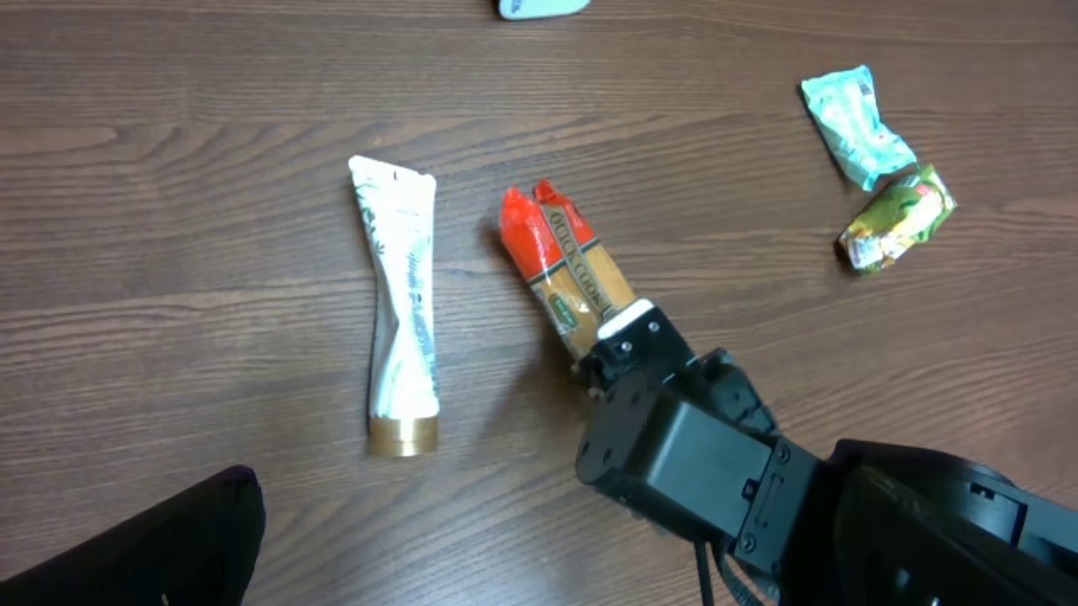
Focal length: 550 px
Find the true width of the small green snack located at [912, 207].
0.061 metres.
